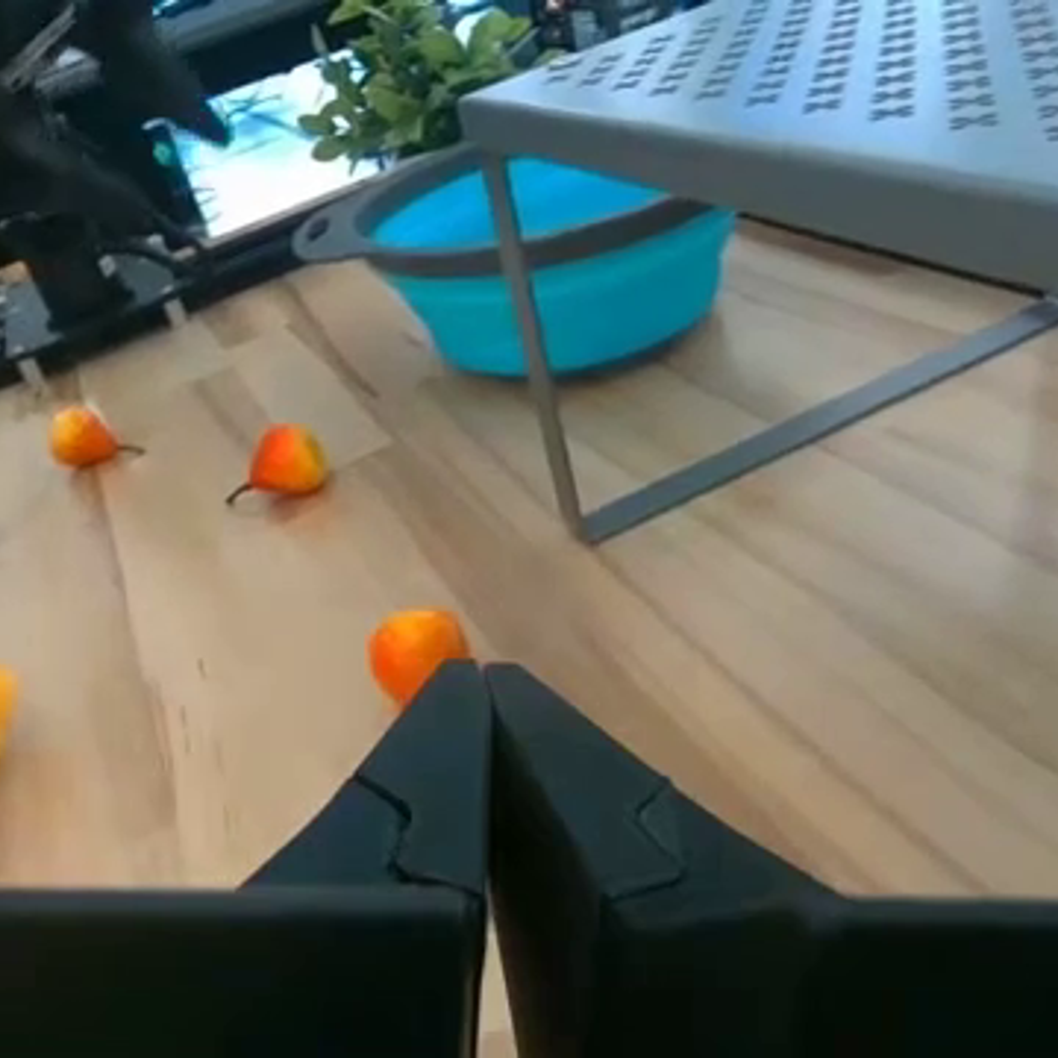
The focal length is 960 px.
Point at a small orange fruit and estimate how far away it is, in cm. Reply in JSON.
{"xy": [415, 642], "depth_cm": 28.0}
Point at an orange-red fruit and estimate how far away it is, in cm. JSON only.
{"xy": [89, 445], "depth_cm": 50.5}
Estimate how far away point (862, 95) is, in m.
0.168
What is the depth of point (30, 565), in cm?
44.4
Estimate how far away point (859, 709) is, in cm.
25.1
